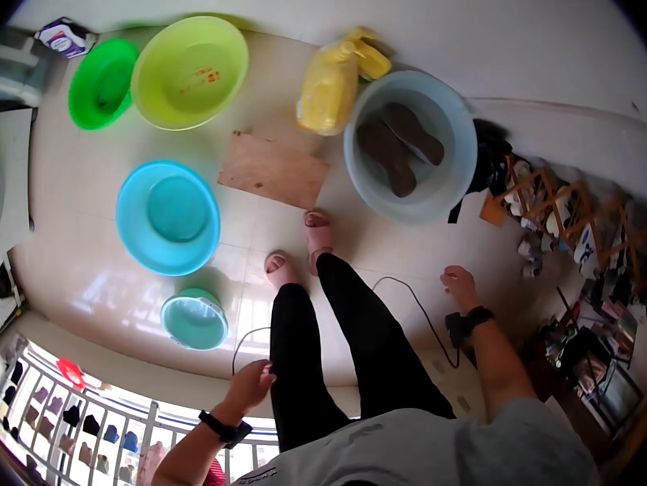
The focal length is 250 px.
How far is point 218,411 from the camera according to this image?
12.94 inches

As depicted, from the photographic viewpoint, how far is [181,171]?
593 mm

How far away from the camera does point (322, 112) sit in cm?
48.5

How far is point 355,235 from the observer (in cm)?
91.6

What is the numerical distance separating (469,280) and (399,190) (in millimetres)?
386

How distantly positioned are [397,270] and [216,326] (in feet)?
2.412

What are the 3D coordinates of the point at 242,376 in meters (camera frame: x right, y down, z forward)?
(-0.148, 0.247, 0.395)

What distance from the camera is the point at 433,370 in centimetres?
118.3

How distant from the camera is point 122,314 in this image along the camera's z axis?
118.4cm

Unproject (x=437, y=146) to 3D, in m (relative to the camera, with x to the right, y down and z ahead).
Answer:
(0.393, -0.328, 0.744)

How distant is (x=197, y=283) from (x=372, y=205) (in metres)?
0.735

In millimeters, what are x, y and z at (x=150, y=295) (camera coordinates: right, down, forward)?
(-1218, 369, 1420)

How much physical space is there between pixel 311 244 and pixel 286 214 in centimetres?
13.2

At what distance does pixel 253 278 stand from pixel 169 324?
0.385 m

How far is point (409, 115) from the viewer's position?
0.692 meters

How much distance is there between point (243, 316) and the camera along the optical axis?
176.2 centimetres

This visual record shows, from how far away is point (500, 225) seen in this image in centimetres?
104.9

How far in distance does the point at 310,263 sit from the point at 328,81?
1.944 feet
